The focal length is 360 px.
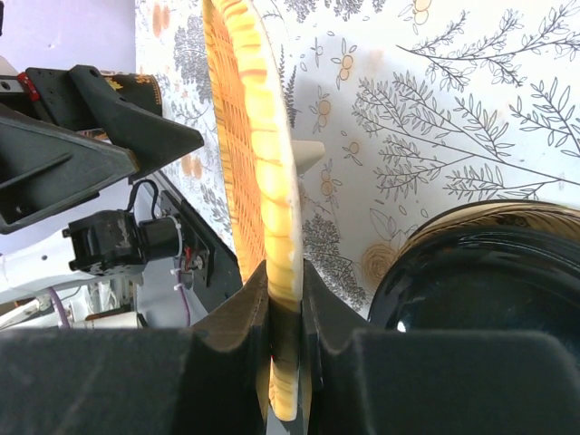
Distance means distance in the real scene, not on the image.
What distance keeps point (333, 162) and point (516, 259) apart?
0.147 m

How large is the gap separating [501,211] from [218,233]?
351mm

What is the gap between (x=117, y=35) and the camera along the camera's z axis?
627 mm

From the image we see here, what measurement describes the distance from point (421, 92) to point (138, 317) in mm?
881

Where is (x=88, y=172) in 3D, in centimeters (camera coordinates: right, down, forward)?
(-11.2, -2.7, 19.6)

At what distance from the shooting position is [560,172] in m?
0.155

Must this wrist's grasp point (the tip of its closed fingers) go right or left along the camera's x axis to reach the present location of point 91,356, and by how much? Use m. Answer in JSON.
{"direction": "left", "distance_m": 0.017}

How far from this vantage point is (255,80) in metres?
0.090

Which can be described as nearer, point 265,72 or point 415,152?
point 265,72

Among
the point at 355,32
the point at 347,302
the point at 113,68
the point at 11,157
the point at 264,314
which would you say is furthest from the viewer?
the point at 113,68

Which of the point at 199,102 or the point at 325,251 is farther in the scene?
the point at 199,102

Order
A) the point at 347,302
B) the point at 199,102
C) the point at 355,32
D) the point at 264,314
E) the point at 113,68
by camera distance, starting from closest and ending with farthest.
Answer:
the point at 264,314 → the point at 355,32 → the point at 347,302 → the point at 199,102 → the point at 113,68

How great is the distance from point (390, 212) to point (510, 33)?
11.3 cm

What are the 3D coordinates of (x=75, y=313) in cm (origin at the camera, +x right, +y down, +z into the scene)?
(-80.8, 34.5, 132.8)

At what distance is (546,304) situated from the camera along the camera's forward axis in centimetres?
14.8

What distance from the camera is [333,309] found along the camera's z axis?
9.1 cm

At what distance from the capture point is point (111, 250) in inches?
17.88

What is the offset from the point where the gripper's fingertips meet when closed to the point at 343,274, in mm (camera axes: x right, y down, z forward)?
(43, 22, 128)

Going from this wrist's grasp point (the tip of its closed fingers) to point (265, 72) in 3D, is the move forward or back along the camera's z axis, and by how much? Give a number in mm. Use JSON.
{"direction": "back", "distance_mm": 58}

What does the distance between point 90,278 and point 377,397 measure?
521 millimetres

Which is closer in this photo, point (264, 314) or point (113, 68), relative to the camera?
point (264, 314)

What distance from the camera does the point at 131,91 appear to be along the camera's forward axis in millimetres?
529

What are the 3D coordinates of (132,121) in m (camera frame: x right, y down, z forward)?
(-0.126, -0.080, 0.284)

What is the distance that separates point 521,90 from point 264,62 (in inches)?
5.31

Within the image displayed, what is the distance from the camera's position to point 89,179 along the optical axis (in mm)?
198

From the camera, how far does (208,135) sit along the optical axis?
434 millimetres

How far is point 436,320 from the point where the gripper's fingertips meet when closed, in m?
0.096
